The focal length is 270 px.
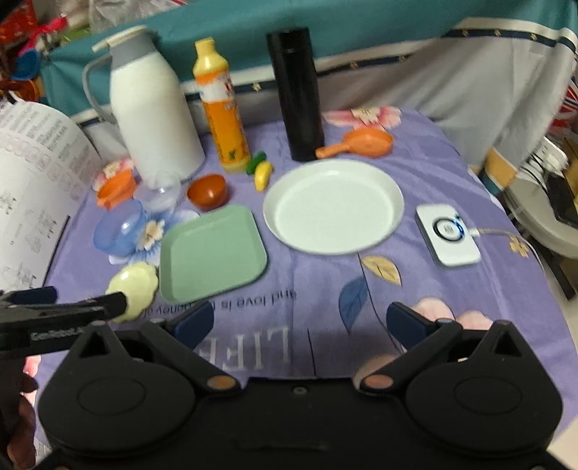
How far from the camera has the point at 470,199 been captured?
34.8 centimetres

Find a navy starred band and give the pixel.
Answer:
(498, 32)

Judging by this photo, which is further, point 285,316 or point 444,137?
point 444,137

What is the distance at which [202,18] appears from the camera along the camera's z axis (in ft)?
1.048

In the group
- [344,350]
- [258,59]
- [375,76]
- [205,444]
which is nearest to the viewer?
[205,444]

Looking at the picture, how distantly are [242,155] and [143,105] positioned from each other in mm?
200

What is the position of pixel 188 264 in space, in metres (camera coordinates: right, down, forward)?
(-0.146, 0.034, 0.333)

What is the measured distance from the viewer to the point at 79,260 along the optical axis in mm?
370

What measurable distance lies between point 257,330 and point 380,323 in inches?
4.91

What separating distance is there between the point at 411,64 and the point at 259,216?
1.380ft

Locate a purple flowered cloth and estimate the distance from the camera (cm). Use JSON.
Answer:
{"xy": [415, 289], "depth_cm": 26.5}

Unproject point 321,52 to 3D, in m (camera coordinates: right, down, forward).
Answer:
(0.037, -0.307, 0.365)

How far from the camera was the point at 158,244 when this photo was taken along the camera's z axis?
0.370 m

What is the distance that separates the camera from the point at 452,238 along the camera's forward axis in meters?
0.283

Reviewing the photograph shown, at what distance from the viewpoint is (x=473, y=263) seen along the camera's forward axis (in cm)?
26.0

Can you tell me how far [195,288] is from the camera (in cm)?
30.6

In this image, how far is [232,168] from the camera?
0.448m

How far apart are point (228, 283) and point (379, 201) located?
230 millimetres

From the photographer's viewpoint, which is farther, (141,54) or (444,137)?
(444,137)
